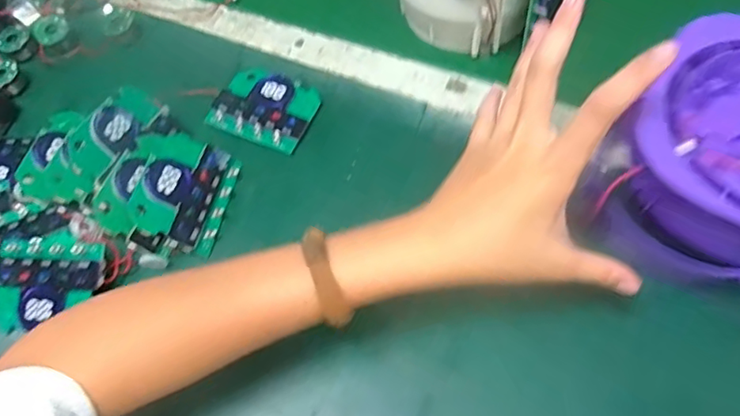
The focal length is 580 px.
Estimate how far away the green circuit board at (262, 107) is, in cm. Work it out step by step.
Edges: (220, 90), (308, 129)
True size ≈ 8.1 cm
Size in pixels = sqrt((308 - 220)^2 + (129 - 90)^2) = 96 px
Depth = focal length * true size / size in pixels = 580 * 8.1 / 96 = 48.9 cm
